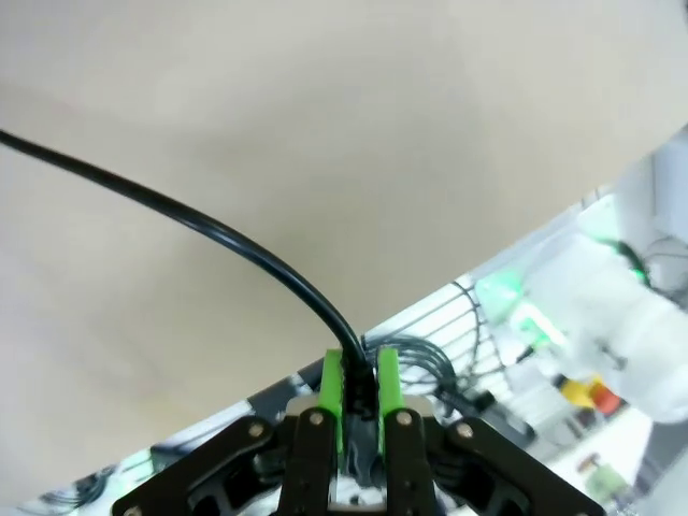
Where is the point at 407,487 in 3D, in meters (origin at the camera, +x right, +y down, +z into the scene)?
(0.014, 0.048, 0.076)

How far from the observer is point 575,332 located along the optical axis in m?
0.381

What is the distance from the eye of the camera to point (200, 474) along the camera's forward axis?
8.0cm

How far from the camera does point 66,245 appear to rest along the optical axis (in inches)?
8.01

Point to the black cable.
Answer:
[195, 220]

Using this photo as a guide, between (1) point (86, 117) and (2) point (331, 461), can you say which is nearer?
(2) point (331, 461)

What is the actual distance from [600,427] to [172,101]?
0.827 m

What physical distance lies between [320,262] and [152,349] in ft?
0.438

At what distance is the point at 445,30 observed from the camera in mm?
194

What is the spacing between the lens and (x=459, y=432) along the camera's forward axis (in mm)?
95

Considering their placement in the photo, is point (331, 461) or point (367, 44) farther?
point (367, 44)

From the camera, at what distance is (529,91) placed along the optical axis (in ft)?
0.713

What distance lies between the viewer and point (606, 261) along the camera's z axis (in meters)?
0.406

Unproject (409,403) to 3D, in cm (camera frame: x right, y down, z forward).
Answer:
(1.9, 4.1, 11.1)

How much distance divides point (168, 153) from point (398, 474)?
196mm

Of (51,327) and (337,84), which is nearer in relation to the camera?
(337,84)

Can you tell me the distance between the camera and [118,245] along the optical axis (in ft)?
0.694

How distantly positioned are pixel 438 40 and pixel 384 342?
358 mm
